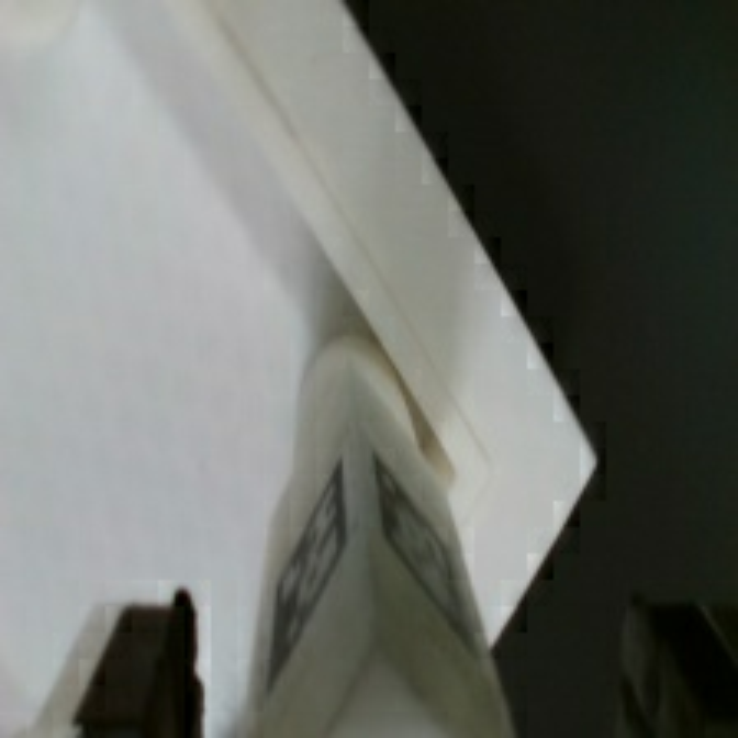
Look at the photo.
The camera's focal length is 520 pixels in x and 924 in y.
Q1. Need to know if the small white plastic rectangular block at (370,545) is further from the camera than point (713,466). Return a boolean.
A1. False

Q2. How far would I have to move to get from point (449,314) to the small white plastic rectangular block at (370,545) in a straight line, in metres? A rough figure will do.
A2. 0.06m or so.

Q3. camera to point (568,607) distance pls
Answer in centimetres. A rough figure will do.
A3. About 17cm from the camera.

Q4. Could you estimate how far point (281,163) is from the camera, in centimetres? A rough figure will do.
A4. Around 12cm.

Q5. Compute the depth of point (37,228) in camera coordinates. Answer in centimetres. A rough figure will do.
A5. It's 14cm away.

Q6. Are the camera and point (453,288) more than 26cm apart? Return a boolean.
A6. False

